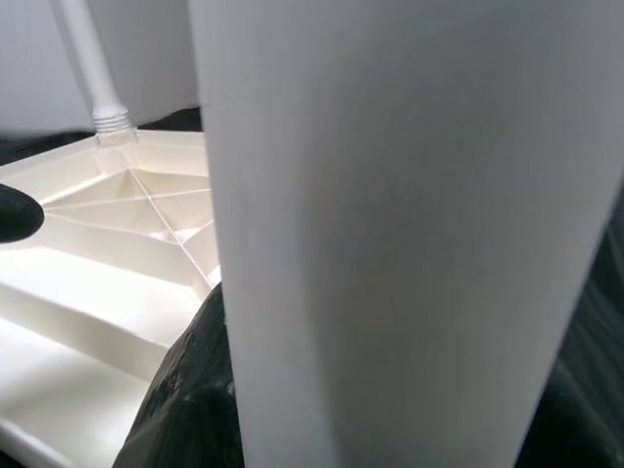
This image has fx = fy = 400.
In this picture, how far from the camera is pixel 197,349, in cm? 6.4
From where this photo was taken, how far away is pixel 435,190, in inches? 1.9
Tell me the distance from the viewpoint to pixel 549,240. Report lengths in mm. 51
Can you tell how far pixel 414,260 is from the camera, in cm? 5.1
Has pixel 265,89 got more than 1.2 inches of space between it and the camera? yes
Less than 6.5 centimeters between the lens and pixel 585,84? yes
